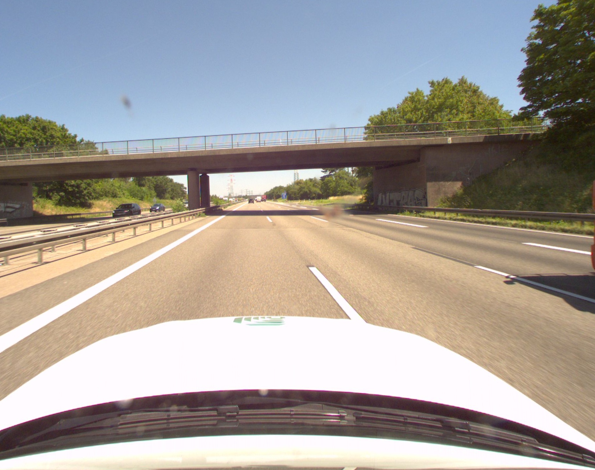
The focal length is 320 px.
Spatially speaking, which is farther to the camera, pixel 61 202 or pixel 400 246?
pixel 61 202

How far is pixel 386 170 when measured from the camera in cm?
3694

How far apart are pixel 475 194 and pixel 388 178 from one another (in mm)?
11410

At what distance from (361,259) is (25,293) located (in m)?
6.95

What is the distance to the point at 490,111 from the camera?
4192cm

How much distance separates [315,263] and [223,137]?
75.5 feet

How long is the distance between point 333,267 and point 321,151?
74.9 ft

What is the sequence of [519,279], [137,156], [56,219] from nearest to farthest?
1. [519,279]
2. [137,156]
3. [56,219]

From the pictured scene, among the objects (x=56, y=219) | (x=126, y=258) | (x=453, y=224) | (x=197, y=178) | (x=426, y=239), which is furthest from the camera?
(x=56, y=219)

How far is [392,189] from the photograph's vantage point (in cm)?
3606

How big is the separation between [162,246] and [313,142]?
67.0ft

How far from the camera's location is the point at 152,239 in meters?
12.1

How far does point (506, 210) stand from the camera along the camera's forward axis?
70.4 feet

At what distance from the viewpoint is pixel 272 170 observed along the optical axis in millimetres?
38214

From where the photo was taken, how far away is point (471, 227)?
55.7ft

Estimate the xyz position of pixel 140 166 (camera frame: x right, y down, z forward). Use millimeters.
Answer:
(-15567, -6579, 29248)

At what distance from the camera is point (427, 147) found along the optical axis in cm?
2864

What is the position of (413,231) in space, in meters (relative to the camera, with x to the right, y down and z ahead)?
(5.13, -0.23, 15.34)

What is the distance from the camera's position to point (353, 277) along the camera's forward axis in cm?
647

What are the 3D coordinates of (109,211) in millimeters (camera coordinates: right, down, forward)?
(-36336, -4294, 57275)

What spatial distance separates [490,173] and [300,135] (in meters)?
16.2

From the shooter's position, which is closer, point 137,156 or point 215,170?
point 137,156

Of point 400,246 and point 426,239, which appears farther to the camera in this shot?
point 426,239
